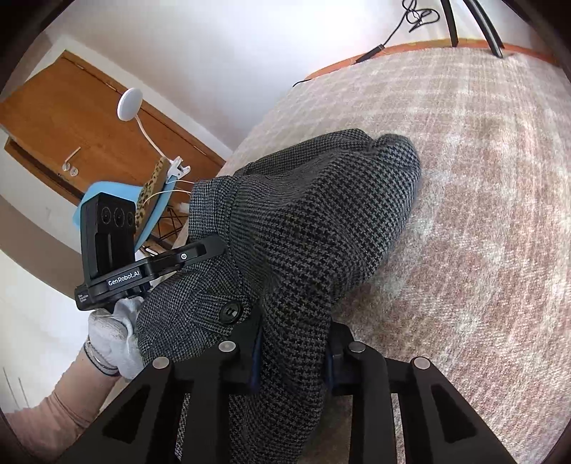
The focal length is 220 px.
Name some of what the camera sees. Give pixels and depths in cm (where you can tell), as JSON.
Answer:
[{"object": "blanket", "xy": [482, 214]}, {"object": "black button", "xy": [230, 311], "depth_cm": 13.7}, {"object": "pants", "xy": [321, 214], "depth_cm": 9.7}, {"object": "wooden door", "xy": [89, 125]}, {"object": "blue chair", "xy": [106, 188]}]

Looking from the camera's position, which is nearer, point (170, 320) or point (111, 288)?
point (111, 288)

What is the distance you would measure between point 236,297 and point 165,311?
2.70 inches

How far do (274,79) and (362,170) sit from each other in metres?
0.723

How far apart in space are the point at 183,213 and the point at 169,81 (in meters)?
0.857

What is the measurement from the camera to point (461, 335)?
7.1 centimetres

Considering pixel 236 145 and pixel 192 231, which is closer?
pixel 192 231

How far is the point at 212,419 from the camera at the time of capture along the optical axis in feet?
0.139

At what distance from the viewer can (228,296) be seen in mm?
144

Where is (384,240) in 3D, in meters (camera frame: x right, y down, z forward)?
(0.046, -0.003, 0.099)

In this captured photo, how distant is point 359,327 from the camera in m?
0.110

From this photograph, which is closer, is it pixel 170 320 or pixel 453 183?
pixel 453 183

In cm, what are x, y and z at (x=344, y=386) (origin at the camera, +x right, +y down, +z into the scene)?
(1.9, 4.9, 6.3)

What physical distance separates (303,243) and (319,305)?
0.090 feet

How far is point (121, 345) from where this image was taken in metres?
0.148

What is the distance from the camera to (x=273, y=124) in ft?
1.206

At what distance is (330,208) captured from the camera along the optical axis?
0.329 feet

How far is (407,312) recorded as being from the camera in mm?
96
